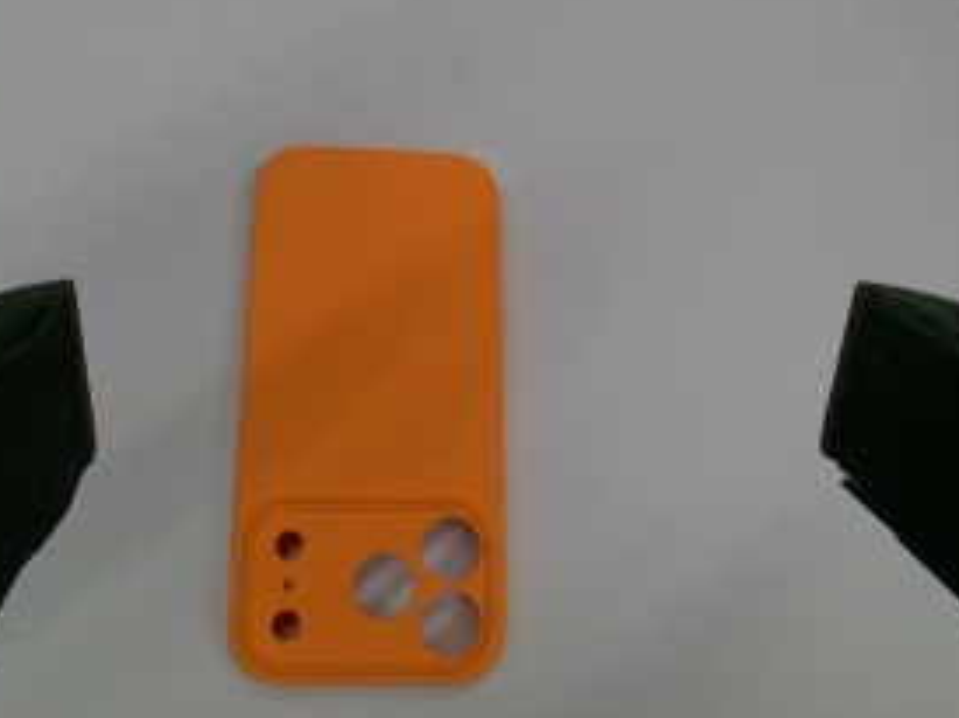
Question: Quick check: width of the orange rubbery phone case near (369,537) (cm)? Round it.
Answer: Best guess: 7 cm.

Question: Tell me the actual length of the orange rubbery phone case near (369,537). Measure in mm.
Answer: 151 mm or so.

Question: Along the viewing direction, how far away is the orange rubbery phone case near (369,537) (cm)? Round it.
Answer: About 21 cm.

